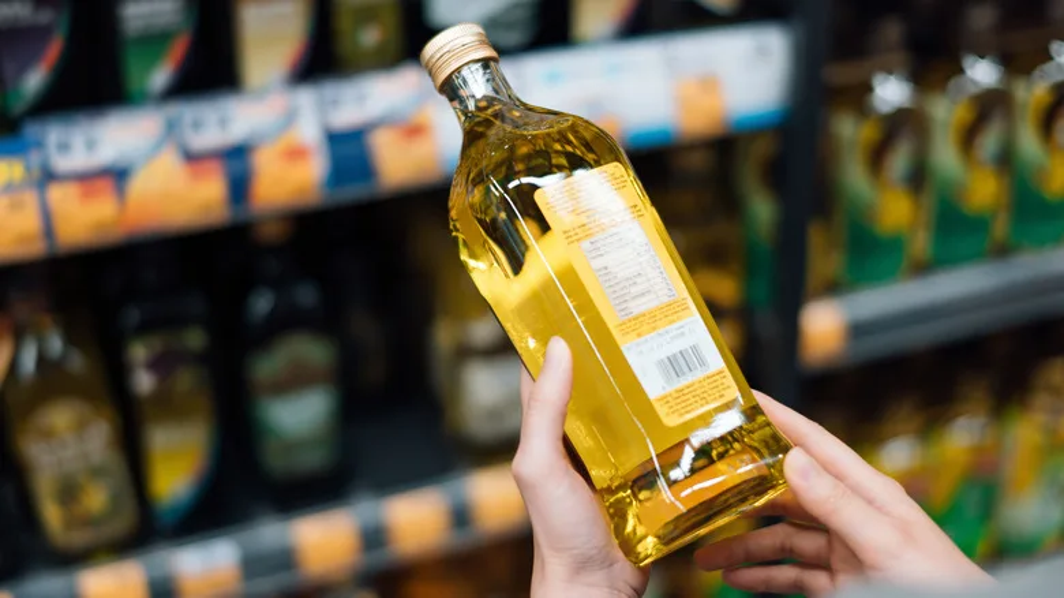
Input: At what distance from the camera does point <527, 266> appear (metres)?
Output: 0.747
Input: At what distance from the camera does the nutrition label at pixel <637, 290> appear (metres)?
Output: 0.734
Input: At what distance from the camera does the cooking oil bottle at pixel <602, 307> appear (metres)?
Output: 0.733
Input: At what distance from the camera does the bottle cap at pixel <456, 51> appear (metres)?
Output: 0.722
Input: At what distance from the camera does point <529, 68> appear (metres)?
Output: 0.941
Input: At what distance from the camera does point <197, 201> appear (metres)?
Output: 0.875
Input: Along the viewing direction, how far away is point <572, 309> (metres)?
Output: 0.739
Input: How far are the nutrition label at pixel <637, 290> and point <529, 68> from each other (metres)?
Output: 0.251
